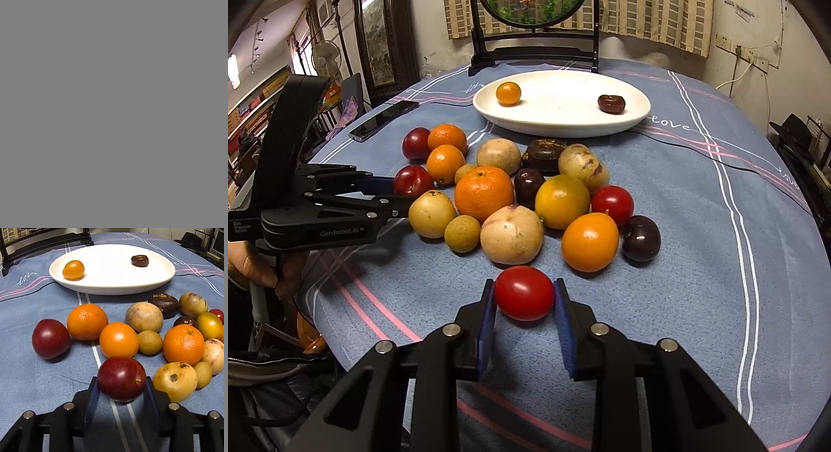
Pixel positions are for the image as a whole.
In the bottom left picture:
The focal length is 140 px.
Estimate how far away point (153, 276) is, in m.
0.256
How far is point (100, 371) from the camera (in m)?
0.105
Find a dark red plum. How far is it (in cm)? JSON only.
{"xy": [121, 375], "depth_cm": 9.7}
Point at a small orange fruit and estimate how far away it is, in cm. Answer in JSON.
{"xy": [73, 270], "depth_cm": 21.6}
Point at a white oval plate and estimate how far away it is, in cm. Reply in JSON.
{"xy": [112, 289], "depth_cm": 17.7}
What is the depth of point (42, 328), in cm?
12.1
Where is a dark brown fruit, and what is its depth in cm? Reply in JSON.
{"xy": [139, 261], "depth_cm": 27.1}
